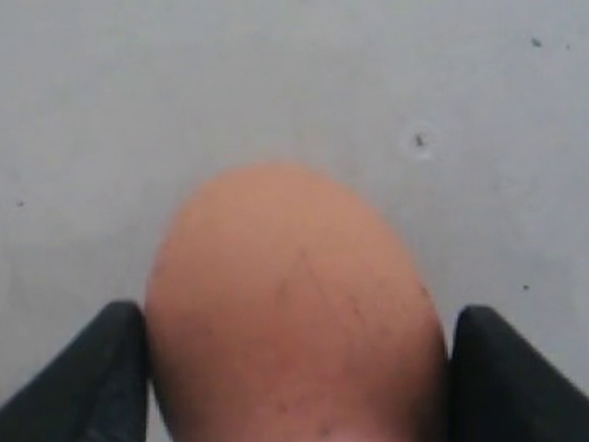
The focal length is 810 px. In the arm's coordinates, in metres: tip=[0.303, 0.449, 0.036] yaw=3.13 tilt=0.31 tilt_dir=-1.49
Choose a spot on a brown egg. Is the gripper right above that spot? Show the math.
Brown egg: pixel (294, 362)
Spot straight below the gripper: (300, 362)
Offset right in the picture: about -0.001 m
Offset up in the picture: about 0.005 m
Picture right, in the arm's axes = (cos(yaw), sin(yaw)) = (cos(3.13), sin(3.13)) = (-1.000, 0.012)
Picture up, in the arm's axes = (-sin(yaw), cos(yaw)) = (-0.012, -1.000)
Move = offset right * picture right + offset up * picture up = -0.001 * (-1.000, 0.012) + 0.005 * (-0.012, -1.000) = (0.001, -0.005) m
Target = tip + move = (0.303, 0.449) + (0.001, -0.005) = (0.304, 0.444) m
Length of the move = sqrt(0.001^2 + (-0.005)^2) = 0.005 m
Lined up (within 0.02 m)? 0.005 < 0.02, so yes
